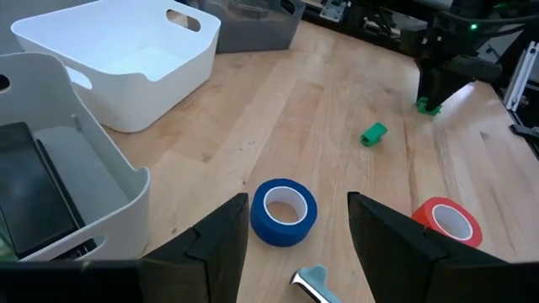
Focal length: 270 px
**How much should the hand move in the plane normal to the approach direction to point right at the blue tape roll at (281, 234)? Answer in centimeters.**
left by 0.2 centimeters, down by 8.8 centimeters

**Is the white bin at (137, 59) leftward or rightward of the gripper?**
left

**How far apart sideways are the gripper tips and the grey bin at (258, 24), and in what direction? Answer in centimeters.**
left by 3.3 centimeters

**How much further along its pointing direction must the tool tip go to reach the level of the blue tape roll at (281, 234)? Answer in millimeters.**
~98 millimeters

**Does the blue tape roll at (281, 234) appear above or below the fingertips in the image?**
below

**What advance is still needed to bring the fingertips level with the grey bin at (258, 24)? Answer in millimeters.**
~411 millimeters

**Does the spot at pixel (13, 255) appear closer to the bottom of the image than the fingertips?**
yes

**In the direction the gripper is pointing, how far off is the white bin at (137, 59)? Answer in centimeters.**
~32.7 centimeters

